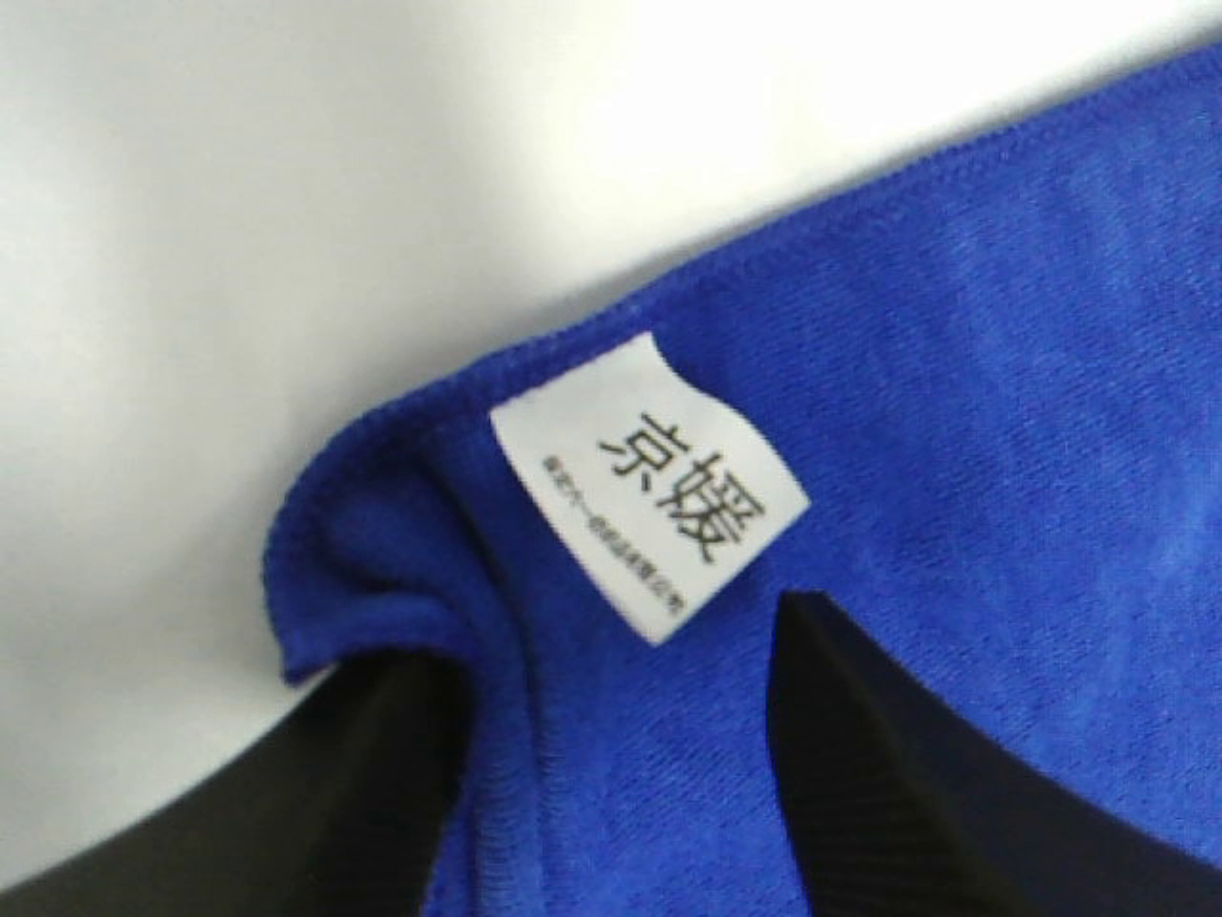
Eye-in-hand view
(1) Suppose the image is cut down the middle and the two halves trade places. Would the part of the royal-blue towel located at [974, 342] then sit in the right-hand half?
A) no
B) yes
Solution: A
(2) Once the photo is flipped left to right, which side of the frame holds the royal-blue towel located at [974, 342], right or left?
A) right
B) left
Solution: B
